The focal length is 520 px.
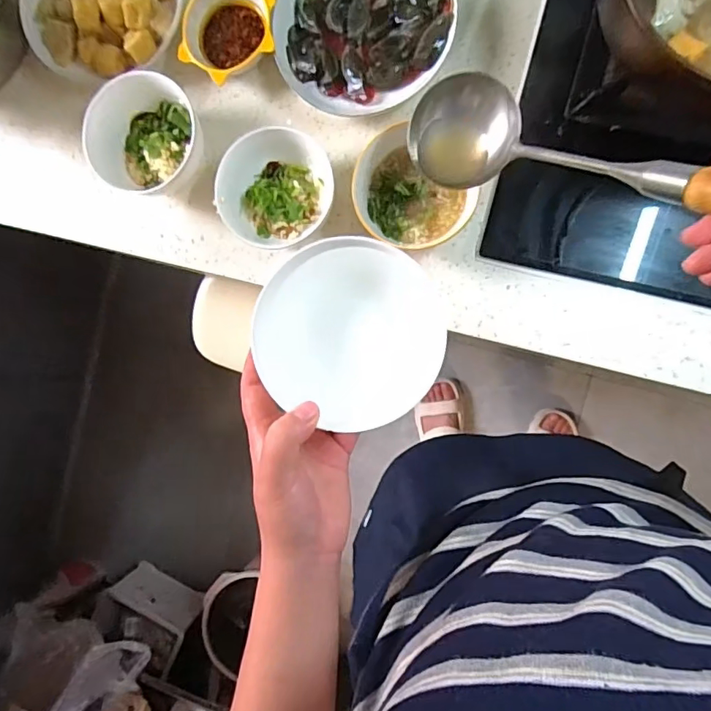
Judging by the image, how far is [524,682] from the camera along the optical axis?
0.709 ft

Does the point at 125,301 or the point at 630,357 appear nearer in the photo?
the point at 630,357

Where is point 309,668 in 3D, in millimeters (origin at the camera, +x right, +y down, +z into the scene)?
(-31, 212, 351)

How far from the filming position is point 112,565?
5.045 ft

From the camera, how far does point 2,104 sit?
0.656 metres

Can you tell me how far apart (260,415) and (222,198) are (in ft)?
0.926

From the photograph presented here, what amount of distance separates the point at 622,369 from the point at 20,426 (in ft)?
4.428

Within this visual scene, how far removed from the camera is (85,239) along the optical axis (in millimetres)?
641

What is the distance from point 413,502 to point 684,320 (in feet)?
1.136

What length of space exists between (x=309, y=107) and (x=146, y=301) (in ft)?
3.610

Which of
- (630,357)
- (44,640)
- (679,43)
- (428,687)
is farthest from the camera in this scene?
(44,640)

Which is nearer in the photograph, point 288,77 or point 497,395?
point 288,77

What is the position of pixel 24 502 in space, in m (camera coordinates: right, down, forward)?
(-0.853, 0.380, 1.337)

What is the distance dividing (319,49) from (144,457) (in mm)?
1383

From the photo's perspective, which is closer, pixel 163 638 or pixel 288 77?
pixel 288 77

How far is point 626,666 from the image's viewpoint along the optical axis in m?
0.217

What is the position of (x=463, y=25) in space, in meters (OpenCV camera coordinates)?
(0.121, -0.369, 0.580)

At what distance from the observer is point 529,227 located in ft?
1.864

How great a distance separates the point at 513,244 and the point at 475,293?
0.067m

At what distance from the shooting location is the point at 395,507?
0.587 metres

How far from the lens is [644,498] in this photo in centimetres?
39.2

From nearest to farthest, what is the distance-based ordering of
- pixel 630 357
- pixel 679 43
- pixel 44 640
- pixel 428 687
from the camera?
pixel 428 687, pixel 679 43, pixel 630 357, pixel 44 640

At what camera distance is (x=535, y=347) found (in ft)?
1.885
